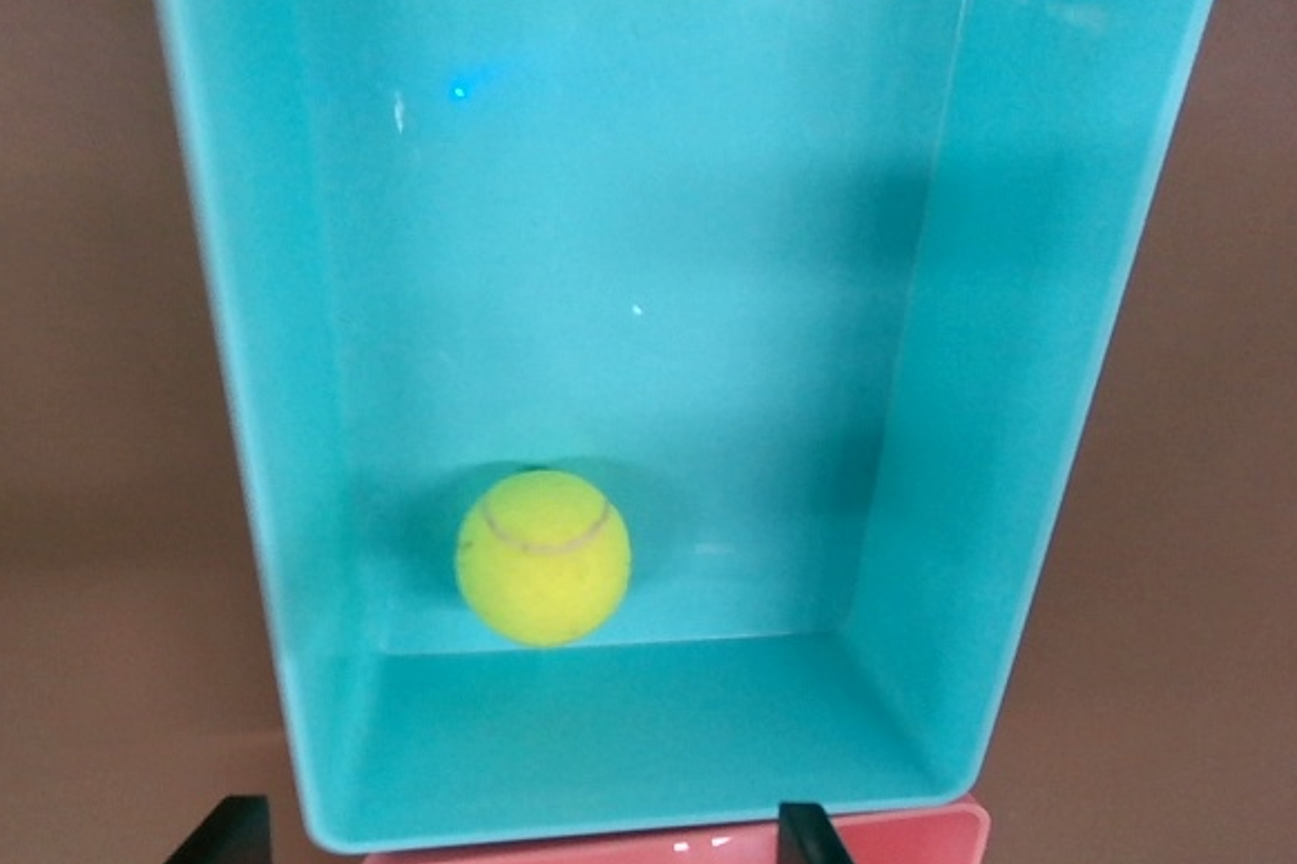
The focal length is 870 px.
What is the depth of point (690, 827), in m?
0.310
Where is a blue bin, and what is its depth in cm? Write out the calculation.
Location: (1052, 391)
Opposite edges: (233, 411), (1086, 411)
Apparent size = 1086 − 233 = 853 px
Real size ≈ 23.7 cm
Distance = focal length × real size ÷ apparent size = 870 × 23.7 ÷ 853 = 24.2 cm
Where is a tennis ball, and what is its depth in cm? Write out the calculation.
Location: (541, 559)
Opposite edges: (481, 496), (606, 620)
Apparent size = √((606 − 481)² + (620 − 496)²) = 176 px
Real size ≈ 6.3 cm
Distance = focal length × real size ÷ apparent size = 870 × 6.3 ÷ 176 = 31.1 cm
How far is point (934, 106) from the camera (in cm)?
29.3
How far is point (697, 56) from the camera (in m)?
0.277
